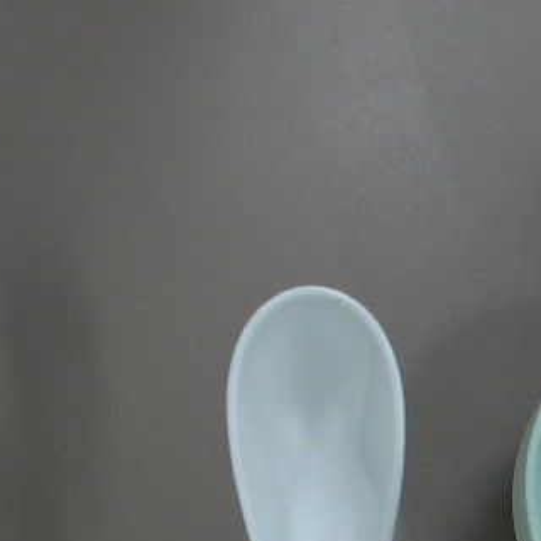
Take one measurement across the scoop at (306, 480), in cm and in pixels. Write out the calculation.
Actual size ≈ 3.7 cm
Opposite edges: (235, 480), (399, 480)
Size in the image = 399 - 235 = 164 px
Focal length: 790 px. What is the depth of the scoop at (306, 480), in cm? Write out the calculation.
Distance from the camera = focal length · actual size / size in the image = 790 · 3.7 / 164 = 17.8 cm
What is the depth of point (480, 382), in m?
0.32
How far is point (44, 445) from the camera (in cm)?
29.4
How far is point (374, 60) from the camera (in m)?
0.37
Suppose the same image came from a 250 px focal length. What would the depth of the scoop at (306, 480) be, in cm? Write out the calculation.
Distance from the camera = focal length · actual size / size in the image = 250 · 3.7 / 164 = 5.6 cm
